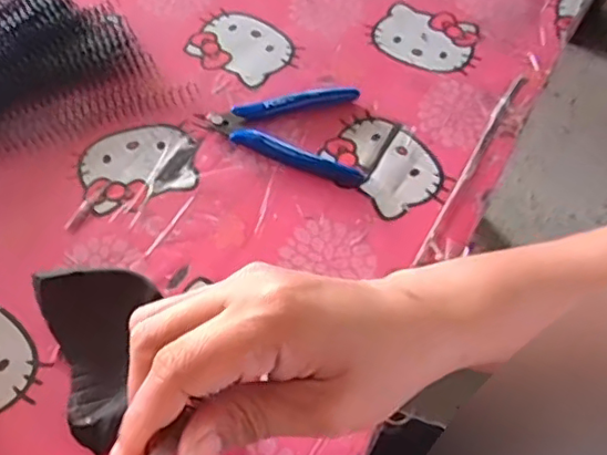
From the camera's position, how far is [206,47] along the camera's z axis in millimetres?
504

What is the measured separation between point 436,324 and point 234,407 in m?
0.080

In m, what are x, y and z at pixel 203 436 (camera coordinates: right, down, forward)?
(-0.034, 0.069, 0.204)

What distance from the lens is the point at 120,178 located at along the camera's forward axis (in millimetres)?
421

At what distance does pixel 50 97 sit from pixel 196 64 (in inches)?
4.66

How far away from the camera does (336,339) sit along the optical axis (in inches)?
8.35

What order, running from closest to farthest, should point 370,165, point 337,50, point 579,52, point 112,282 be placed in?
point 112,282, point 370,165, point 337,50, point 579,52

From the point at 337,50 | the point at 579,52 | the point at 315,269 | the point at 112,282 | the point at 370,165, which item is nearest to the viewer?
the point at 112,282

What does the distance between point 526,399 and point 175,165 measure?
25.4 centimetres

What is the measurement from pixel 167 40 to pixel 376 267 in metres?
0.248

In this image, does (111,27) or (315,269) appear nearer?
(315,269)

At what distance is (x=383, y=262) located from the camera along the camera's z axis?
0.417m

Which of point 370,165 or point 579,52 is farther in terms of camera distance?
point 579,52

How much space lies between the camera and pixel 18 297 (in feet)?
1.182

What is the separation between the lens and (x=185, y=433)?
0.203 metres

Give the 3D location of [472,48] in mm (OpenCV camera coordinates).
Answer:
(131, -147, 547)

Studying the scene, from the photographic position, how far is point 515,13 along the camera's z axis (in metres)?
0.569

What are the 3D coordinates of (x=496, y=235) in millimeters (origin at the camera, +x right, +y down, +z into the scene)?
(418, 16, 1533)

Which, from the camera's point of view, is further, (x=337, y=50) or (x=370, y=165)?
(x=337, y=50)

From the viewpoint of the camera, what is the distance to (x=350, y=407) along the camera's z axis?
219mm

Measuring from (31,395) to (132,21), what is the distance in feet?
1.027

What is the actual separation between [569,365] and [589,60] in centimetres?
171.3

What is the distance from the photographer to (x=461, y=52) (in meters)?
0.539
